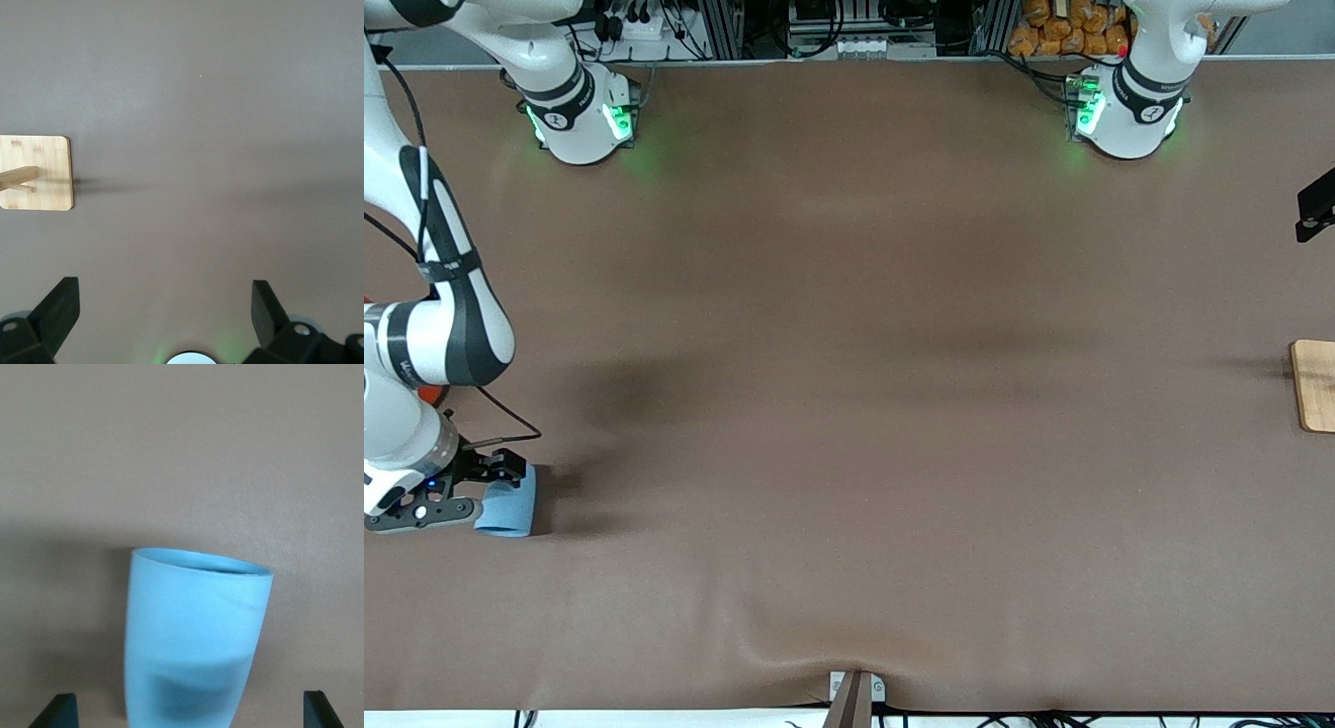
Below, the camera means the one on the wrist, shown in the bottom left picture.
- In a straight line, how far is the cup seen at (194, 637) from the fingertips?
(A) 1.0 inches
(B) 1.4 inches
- (A) 1.0 inches
